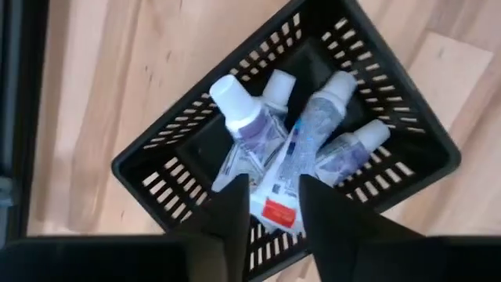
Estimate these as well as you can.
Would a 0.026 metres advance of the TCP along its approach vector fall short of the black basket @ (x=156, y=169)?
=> yes
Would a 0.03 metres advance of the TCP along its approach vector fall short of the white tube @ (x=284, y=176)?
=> yes
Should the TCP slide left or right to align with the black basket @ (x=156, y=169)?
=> left
